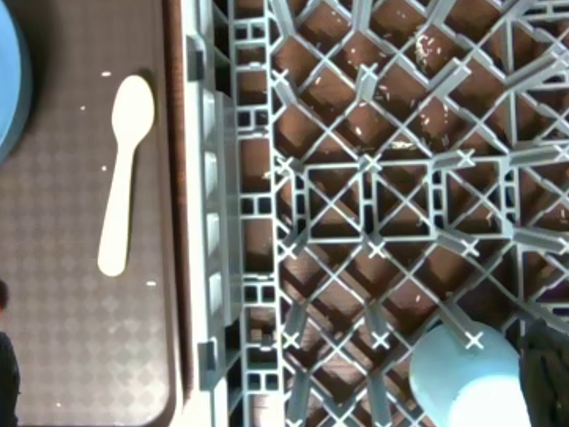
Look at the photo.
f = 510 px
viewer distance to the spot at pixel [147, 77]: 15.9 inches
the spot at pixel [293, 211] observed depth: 15.2 inches
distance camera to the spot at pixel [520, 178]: 14.7 inches
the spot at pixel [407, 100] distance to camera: 15.1 inches
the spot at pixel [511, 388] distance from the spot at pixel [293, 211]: 7.1 inches
